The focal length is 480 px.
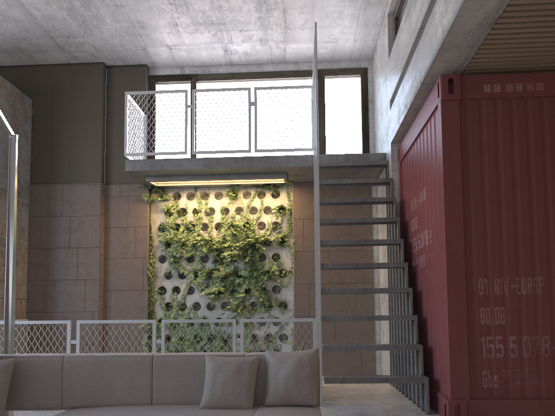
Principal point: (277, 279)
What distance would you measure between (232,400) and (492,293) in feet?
8.35

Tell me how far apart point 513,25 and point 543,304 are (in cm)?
227

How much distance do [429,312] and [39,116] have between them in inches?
266

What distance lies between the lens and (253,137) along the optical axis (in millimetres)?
7707

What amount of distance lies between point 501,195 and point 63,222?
6.28m

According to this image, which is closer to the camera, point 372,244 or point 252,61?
point 372,244

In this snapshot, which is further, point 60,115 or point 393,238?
point 60,115

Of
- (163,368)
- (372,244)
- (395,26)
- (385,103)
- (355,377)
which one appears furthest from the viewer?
(385,103)

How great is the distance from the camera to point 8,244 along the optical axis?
430 centimetres

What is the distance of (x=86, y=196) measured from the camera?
7.50 meters

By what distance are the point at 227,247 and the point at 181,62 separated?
311 centimetres

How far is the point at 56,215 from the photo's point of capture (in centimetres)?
750

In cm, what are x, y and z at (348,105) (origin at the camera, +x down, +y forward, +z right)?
(-281, 766, 114)

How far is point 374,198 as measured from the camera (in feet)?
19.5

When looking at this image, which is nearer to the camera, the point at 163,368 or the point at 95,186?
the point at 163,368

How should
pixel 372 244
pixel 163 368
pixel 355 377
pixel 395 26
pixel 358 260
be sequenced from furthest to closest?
pixel 358 260
pixel 395 26
pixel 372 244
pixel 355 377
pixel 163 368

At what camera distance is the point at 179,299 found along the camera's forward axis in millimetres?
7565

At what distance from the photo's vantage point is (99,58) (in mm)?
7539

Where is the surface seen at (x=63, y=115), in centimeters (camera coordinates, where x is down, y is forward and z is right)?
(-264, 762, -343)

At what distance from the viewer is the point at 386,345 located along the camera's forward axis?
4.72 metres

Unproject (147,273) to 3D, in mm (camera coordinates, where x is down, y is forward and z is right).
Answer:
(-99, 7487, -2045)

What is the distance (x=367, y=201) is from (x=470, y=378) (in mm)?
2652

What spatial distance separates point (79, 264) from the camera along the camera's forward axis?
7.43 meters
